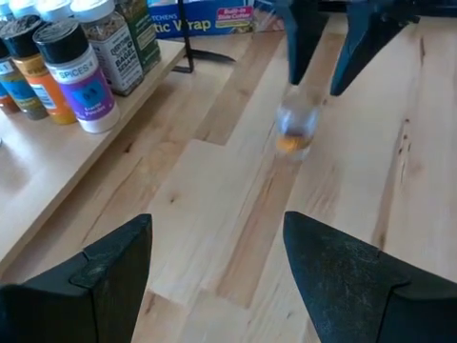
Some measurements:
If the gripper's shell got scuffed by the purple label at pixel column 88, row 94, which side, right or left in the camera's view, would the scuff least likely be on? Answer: Right.
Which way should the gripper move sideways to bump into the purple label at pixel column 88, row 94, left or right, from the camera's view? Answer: Left.
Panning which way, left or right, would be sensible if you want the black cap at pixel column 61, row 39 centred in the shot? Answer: Left.
